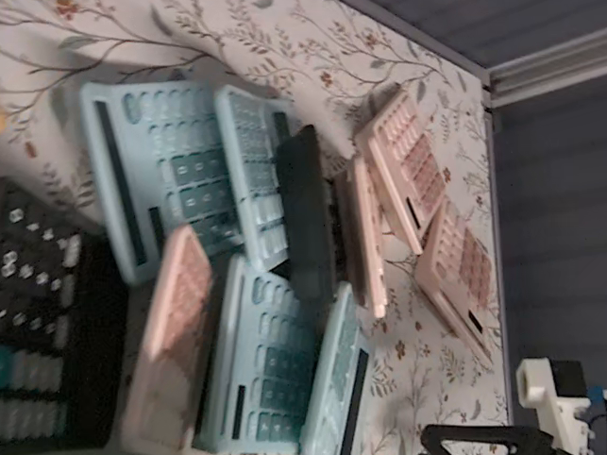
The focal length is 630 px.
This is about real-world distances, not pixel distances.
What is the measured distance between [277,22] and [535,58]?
441 mm

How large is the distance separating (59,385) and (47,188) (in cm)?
11.5

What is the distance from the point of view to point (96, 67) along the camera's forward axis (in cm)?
42.2

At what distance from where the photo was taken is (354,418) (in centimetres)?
55.1

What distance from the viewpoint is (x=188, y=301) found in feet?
1.22

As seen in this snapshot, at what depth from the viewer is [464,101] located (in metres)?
0.79

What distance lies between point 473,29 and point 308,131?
1.397 ft

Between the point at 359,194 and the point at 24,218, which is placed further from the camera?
the point at 359,194

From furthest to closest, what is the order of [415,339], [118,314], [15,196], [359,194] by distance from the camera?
[415,339], [359,194], [118,314], [15,196]

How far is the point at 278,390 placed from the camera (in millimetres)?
465

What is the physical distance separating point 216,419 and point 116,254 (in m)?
0.12

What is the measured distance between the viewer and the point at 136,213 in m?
0.39

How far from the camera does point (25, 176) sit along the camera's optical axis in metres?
0.38

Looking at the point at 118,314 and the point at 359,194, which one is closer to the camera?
the point at 118,314

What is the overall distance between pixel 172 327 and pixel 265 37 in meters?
0.29

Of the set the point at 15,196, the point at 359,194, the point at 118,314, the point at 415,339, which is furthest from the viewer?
the point at 415,339

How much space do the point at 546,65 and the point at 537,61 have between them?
0.040ft

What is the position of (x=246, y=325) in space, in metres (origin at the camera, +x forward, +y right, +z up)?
(0.429, -0.039, -0.062)

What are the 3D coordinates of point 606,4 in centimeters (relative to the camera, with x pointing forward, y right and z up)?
(73.0, 33.9, 23.6)

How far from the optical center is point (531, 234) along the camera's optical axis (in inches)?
33.84

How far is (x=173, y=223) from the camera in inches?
16.64

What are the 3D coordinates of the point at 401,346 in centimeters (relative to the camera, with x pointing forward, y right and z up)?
(62.9, 9.4, -10.9)

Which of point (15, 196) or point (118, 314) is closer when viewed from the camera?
point (15, 196)
